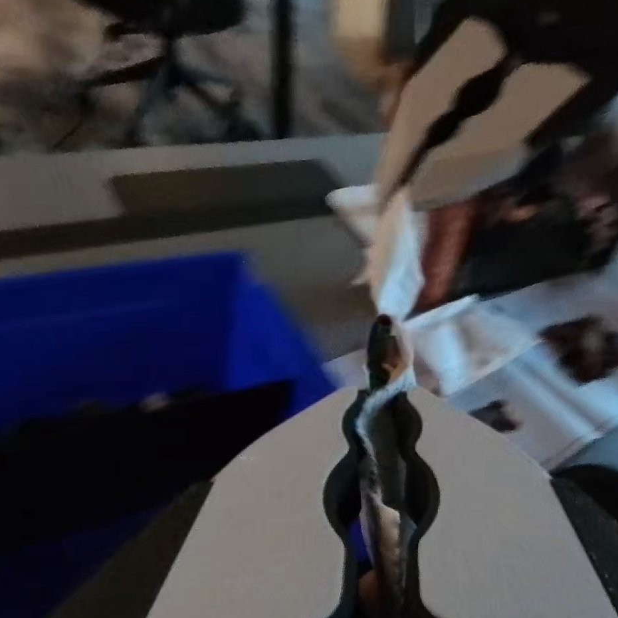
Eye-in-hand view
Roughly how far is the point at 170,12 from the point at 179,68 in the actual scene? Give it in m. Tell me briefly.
It's about 0.699 m.
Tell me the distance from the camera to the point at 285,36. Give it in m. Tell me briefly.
2.186 m, roughly.
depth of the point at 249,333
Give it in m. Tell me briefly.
About 0.357 m.
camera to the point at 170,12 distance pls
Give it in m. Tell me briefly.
Around 1.757 m.
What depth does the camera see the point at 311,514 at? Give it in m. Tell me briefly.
The point at 311,514 sits about 0.083 m away.
